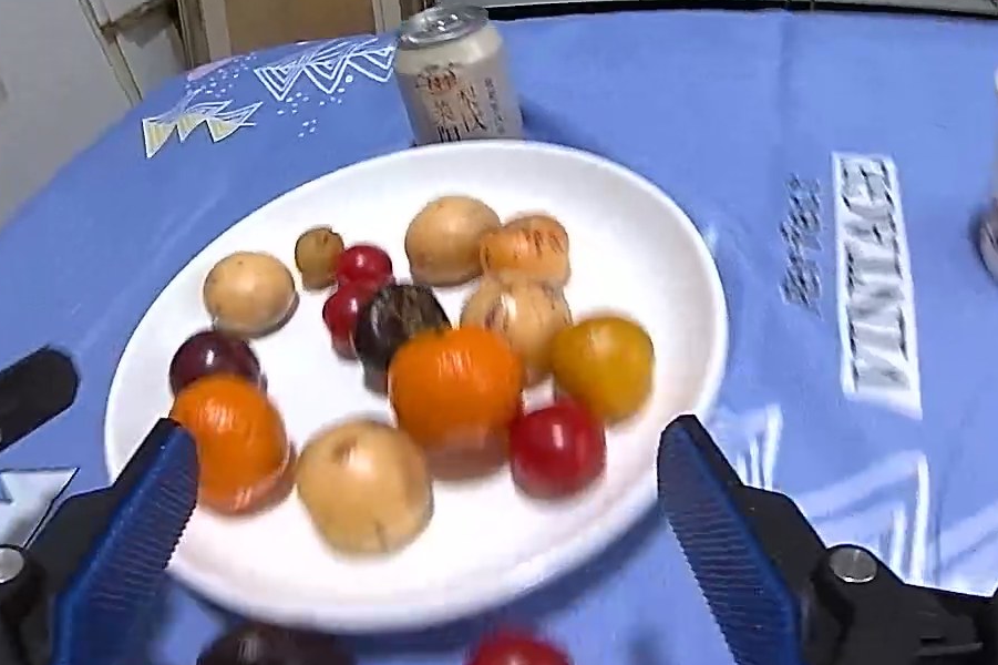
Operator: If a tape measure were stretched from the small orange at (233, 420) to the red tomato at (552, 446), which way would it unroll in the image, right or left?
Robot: Right
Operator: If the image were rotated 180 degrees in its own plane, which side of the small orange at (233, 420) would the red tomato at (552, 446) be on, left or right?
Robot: Left
